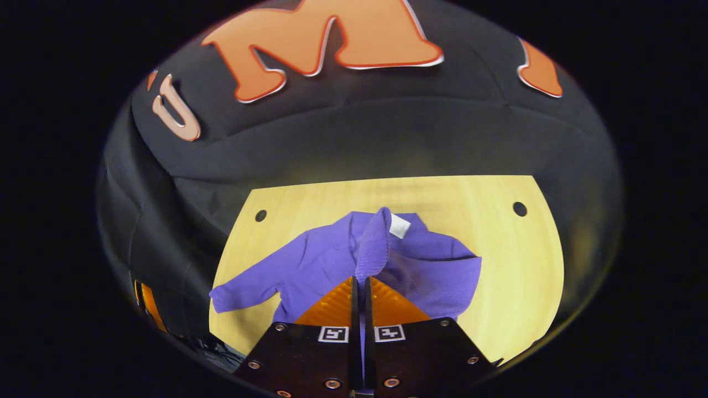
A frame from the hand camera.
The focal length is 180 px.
Let me know the depth of the spot at pixel <459, 110>. Reply in plain English. The camera is separated from the spot at pixel <459, 110> by 0.245 meters.
What distance separates the spot at pixel <465, 176> from the camera? Reply in plain English. Seen from the camera, the spot at pixel <465, 176> lies at a depth of 0.482 meters.
How much further away from here is the spot at pixel <488, 222> than the spot at pixel <287, 328>? Reply in plain English. The additional distance from the camera to the spot at pixel <488, 222>, beyond the spot at pixel <287, 328>, is 0.308 meters.
Is the separation between the spot at pixel <284, 266> and the camera under 0.26 meters? True or false? false
Which is closer to where the photo was taken from, the spot at pixel <258, 229> or the spot at pixel <300, 129>? Reply in plain English. Out of the spot at pixel <258, 229> and the spot at pixel <300, 129>, closest to the camera is the spot at pixel <300, 129>.
Calculate the distance from the spot at pixel <258, 229> to the spot at pixel <300, 129>. Reply in plain English. From the spot at pixel <258, 229> to the spot at pixel <300, 129> it is 0.397 meters.
